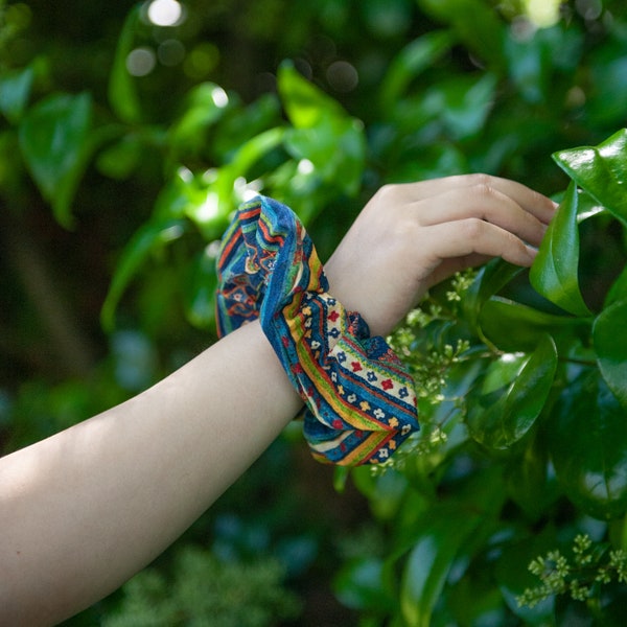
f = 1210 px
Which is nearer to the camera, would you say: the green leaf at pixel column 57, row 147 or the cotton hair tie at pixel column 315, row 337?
I'd say the cotton hair tie.
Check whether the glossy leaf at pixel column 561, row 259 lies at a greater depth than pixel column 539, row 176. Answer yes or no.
no
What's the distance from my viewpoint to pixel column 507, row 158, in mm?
768 mm from the camera.
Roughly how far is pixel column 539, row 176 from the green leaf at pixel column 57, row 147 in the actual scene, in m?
I'd say 0.319 m.
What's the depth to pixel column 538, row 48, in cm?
It's roughly 77.0 cm from the lens.
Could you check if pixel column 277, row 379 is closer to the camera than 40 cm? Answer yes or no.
no
